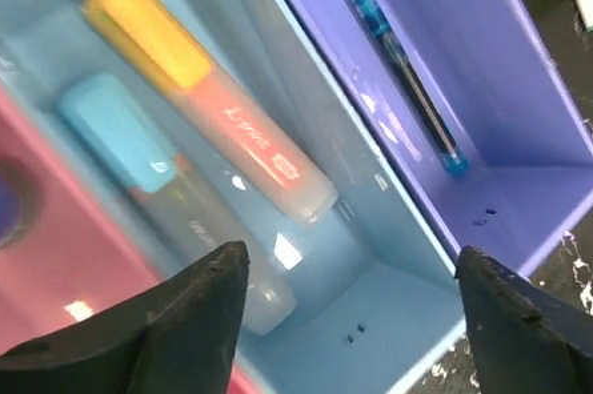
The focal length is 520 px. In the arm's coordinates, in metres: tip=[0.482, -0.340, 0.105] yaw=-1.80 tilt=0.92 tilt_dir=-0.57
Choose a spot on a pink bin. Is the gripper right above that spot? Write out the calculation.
Pink bin: pixel (31, 288)
Spot straight below the gripper: (281, 226)
Error right in the image ≈ -0.093 m
Error up in the image ≈ -0.021 m
Image right, in the arm's axes = (cos(yaw), sin(yaw)) = (cos(-1.80), sin(-1.80)) = (-0.227, -0.974)
Image up, in the arm's axes = (-sin(yaw), cos(yaw)) = (0.974, -0.227)
Move = error right × image right + error up × image up = -0.093 × (-0.227, -0.974) + (-0.021) × (0.974, -0.227) = (0.001, 0.095) m
Goal = tip + move = (0.482, -0.340) + (0.001, 0.095) = (0.483, -0.245) m
Distance to move = √(0.001² + 0.095²) = 0.095 m
Lined up (within 0.02 m)? 0.095 ≥ 0.02, so no
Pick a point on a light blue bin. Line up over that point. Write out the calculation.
Light blue bin: pixel (377, 314)
Spot straight below the gripper: (281, 226)
Error right in the image ≈ 0.031 m
Error up in the image ≈ -0.034 m
Image right, in the arm's axes = (cos(yaw), sin(yaw)) = (cos(-1.80), sin(-1.80)) = (-0.227, -0.974)
Image up, in the arm's axes = (-sin(yaw), cos(yaw)) = (0.974, -0.227)
Move = error right × image right + error up × image up = 0.031 × (-0.227, -0.974) + (-0.034) × (0.974, -0.227) = (-0.040, -0.022) m
Goal = tip + move = (0.482, -0.340) + (-0.040, -0.022) = (0.442, -0.362) m
Distance to move = √((-0.040)² + (-0.022)²) = 0.046 m
Already lined up (within 0.02 m)? 0.046 ≥ 0.02, so no
